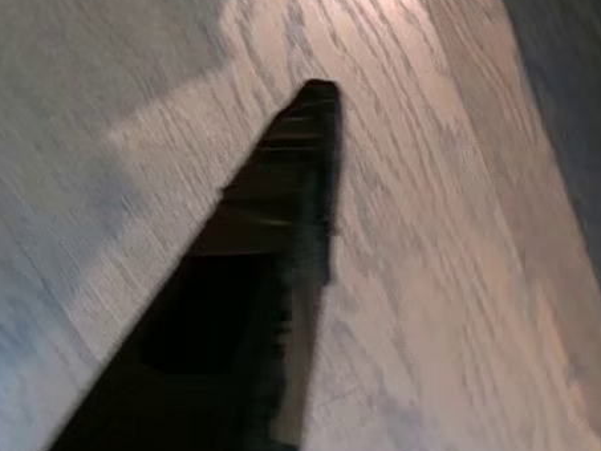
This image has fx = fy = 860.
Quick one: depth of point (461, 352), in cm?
56.7 centimeters or so.
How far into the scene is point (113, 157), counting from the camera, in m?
Around 0.487 meters.
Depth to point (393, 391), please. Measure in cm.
Roughly 57.1 centimeters.
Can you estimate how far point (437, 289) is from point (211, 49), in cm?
It's about 20.5 centimeters.
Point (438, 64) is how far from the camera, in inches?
Point (438, 64) sits about 19.0 inches away.
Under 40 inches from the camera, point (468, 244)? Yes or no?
yes
